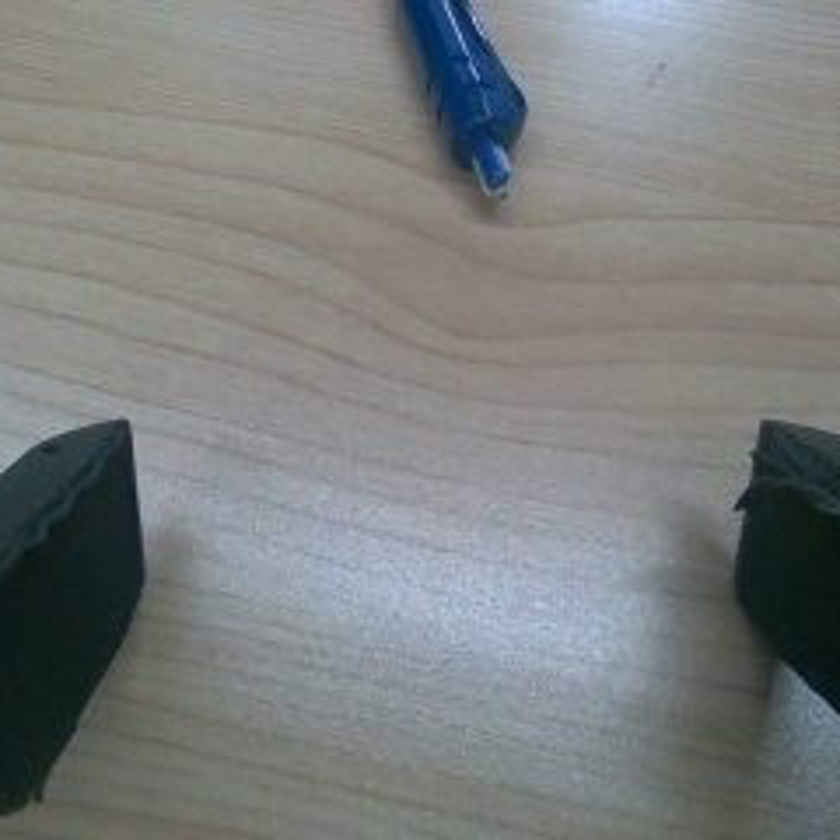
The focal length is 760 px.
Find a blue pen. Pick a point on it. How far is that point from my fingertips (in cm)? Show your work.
Where the fingertips would meet: at (432, 477), depth: about 11.2 cm
Blue pen: at (474, 96), depth: about 13.3 cm
Forward = object depth - fingertip depth = 13.3 - 11.2 = 2.1 cm
Right of the fingertips: about 0.9 cm
Down from the fingertips: about -6.5 cm
Straight-line distance = sqrt(forward^2 + right^2 + down^2) = sqrt(2.1^2 + 0.9^2 + (-6.5)^2) = 6.9 cm
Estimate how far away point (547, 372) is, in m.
0.12
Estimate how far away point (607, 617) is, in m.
0.10
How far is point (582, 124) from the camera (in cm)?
14.3
